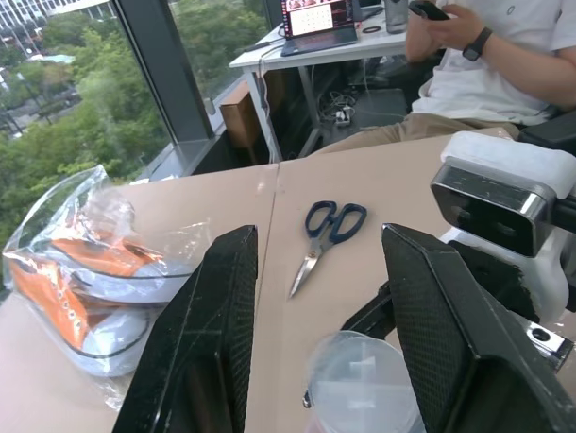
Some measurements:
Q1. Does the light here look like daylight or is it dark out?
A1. Daylight, coming through the windows

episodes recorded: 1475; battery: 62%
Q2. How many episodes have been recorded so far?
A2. 1475 episodes

Q3. Which one is farther, camera-wise: the seated person at (474, 55) or the plastic bag at (97, 262)?
A3. seated person

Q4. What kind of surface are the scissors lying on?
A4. A plain beige tabletop

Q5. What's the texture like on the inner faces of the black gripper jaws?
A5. Finely ridged or grid-like

